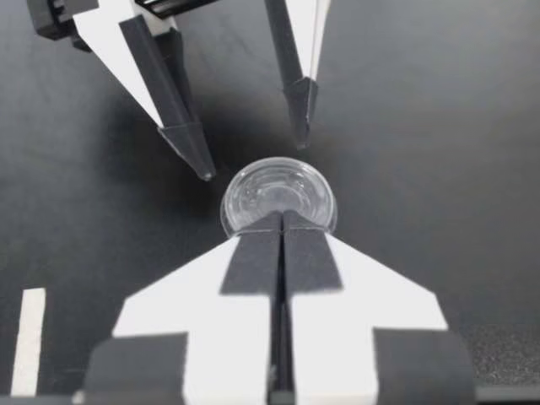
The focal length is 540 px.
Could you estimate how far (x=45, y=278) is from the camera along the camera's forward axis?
217 millimetres

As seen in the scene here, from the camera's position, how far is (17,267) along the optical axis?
0.219m

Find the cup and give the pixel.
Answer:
(278, 198)

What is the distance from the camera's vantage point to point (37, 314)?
0.209 m

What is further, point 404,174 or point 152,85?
point 404,174

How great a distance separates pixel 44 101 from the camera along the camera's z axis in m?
0.266

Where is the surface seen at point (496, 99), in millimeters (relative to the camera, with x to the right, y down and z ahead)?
(111, -53, 284)

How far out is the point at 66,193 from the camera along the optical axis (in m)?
0.239

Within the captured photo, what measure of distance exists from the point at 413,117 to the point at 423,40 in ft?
0.194

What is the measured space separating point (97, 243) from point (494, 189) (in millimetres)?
180

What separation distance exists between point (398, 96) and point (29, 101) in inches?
7.31

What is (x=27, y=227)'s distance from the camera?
0.229 meters

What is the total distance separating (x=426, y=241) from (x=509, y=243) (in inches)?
1.45

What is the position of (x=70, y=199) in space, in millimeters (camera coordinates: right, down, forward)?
(-95, 0, 237)

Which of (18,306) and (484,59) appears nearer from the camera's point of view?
(18,306)

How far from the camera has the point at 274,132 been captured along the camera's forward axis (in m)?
0.263

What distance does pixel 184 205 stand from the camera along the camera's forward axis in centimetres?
23.9

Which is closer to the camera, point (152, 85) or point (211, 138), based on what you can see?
point (152, 85)
